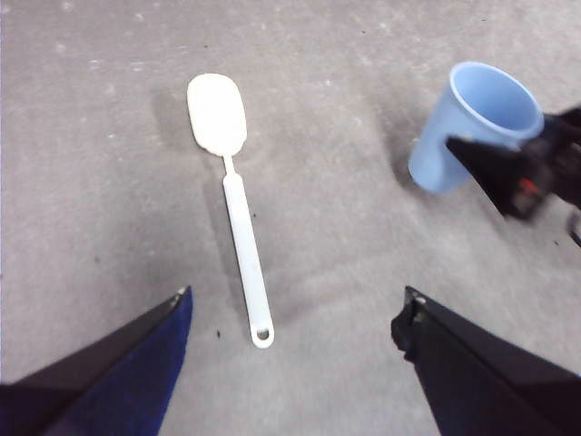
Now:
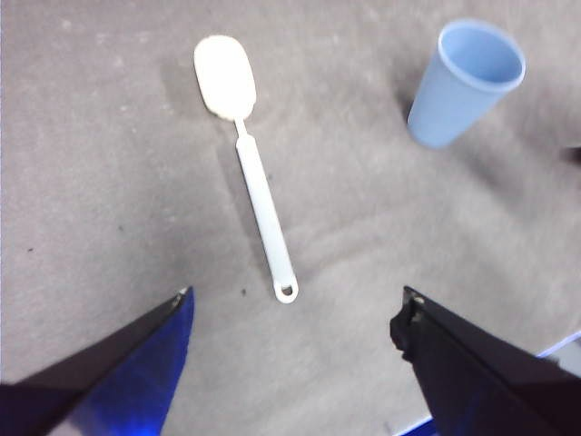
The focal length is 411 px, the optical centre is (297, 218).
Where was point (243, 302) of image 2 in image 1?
[217, 345]
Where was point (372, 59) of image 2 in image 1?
[362, 105]
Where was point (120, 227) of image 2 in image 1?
[96, 258]
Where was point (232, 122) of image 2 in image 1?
[221, 157]
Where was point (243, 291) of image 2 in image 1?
[218, 333]
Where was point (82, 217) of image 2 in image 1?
[57, 246]
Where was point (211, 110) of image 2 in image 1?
[200, 144]
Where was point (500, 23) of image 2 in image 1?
hidden
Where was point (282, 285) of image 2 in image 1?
[259, 329]
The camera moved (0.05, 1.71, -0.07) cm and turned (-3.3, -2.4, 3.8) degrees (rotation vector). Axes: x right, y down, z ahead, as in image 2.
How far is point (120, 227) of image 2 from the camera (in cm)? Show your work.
Same point in image 1: (96, 258)
Lens distortion: small
Corrected for the turn = (96, 258) rotated by (3.3, 2.4, -3.8) degrees = (120, 246)
Parallax in y = 246 - 227 = 19 px
Pixels from centre = 246 - 218 = 28 px
Depth = (focal length * move down - pixels from centre * move ahead) / parallax = (411 * 1.71 - 28 * (-0.07)) / 19 = (702.81 - (-1.96)) / 19 = 704.77 / 19 = 37.1 cm
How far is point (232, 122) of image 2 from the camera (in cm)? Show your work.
Same point in image 1: (221, 157)
Lens distortion: small
Corrected for the turn = (221, 157) rotated by (3.3, 2.4, -3.8) degrees = (233, 138)
Parallax in y = 138 - 122 = 16 px
Pixels from centre = 138 - 218 = -80 px
Depth = (focal length * move down - pixels from centre * move ahead) / parallax = (411 * 1.71 - (-80) * (-0.07)) / 16 = (702.81 - 5.6) / 16 = 697.21 / 16 = 43.6 cm
